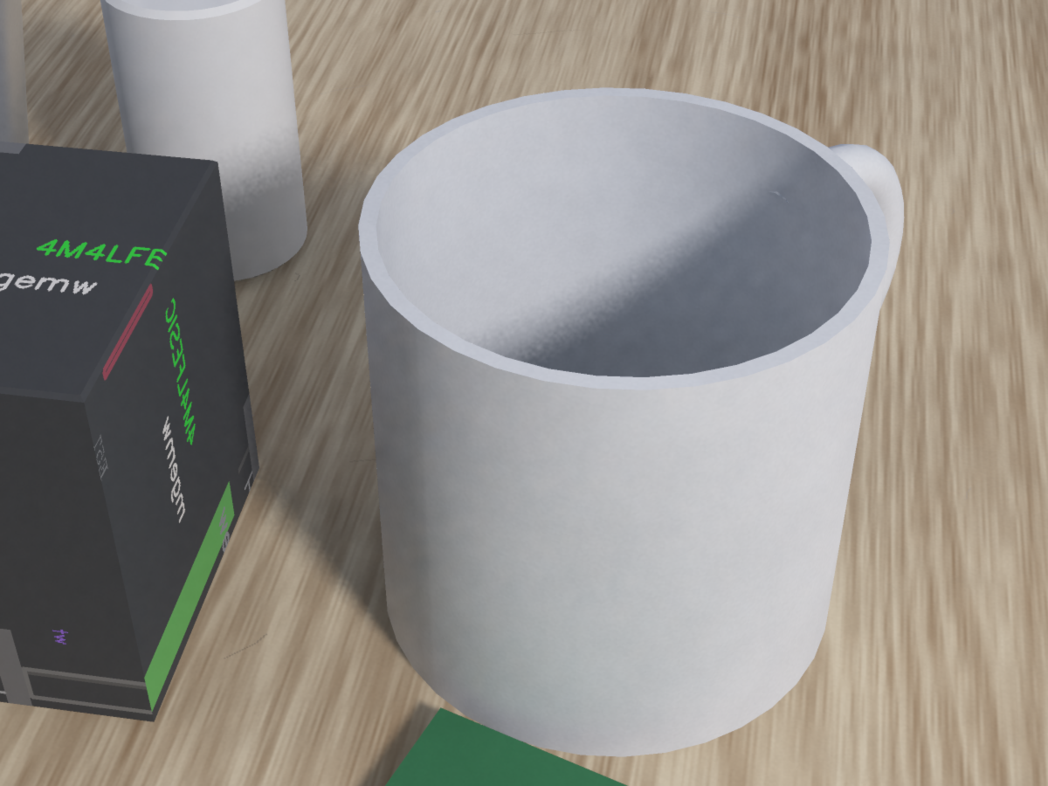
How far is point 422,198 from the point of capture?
0.312 m

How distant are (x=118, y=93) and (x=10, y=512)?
0.147m

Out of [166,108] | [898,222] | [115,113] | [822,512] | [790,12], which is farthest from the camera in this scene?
[790,12]

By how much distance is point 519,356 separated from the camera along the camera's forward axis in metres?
0.357

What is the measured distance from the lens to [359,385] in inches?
15.46

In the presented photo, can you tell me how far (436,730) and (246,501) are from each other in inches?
3.12

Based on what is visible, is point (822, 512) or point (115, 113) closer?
point (822, 512)

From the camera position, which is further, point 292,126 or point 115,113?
point 115,113

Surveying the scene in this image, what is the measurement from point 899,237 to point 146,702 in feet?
0.578

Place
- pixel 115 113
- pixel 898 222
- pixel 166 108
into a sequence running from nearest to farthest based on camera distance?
pixel 898 222 < pixel 166 108 < pixel 115 113

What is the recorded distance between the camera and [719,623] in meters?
0.292

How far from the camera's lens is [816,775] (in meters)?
0.308

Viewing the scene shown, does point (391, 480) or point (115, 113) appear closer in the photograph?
point (391, 480)

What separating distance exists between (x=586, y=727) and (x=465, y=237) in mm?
97

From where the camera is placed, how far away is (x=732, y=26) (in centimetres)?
52.7

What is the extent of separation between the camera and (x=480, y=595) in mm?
294

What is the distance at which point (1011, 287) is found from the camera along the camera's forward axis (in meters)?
0.422

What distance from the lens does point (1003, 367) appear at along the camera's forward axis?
0.398 m

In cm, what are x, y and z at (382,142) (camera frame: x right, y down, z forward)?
(-4.0, -7.0, 47.4)

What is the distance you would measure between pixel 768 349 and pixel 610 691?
82mm

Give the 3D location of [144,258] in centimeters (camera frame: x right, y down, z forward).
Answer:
(-6.6, -2.3, 29.4)

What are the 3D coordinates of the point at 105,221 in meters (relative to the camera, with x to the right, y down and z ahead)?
(-0.075, -0.031, 0.303)

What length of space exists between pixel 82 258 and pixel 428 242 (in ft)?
0.211
